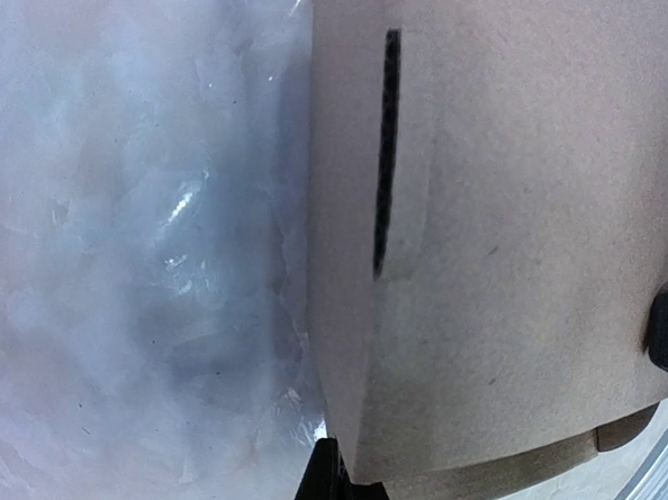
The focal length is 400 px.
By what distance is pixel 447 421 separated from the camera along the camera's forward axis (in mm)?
62

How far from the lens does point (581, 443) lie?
0.103 metres

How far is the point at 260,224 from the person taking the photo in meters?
0.104

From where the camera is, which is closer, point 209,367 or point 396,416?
point 396,416

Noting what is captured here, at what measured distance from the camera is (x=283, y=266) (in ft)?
0.353

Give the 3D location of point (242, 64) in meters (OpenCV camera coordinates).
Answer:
(-0.024, -0.048, 0.094)

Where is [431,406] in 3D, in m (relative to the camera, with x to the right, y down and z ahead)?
(0.016, 0.026, 0.061)

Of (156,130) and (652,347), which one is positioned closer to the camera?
(652,347)

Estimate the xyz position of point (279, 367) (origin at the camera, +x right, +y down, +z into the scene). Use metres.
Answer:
(-0.016, 0.035, 0.114)

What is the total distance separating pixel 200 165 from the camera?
9.7cm

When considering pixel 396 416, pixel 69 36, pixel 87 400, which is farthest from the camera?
pixel 87 400

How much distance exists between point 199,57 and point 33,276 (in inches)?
3.08

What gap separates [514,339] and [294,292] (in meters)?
0.065

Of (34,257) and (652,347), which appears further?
(34,257)

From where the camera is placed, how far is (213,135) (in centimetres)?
9.6

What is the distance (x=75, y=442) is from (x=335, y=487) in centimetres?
9.7

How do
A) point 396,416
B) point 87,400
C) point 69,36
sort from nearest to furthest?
point 396,416
point 69,36
point 87,400

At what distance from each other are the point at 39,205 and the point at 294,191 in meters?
0.073

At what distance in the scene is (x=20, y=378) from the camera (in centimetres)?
9.7

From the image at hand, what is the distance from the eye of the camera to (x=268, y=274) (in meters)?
0.107

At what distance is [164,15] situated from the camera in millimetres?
86

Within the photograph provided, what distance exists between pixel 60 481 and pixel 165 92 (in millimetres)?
143

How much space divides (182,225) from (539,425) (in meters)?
0.097
